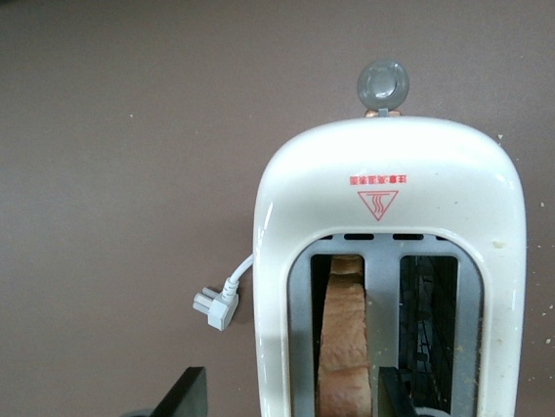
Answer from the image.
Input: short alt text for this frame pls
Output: White two-slot toaster with bread, seen from above
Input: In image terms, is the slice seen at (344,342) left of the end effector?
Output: nope
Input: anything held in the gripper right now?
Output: Nothing visible between the fingers
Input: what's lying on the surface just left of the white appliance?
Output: A white power plug
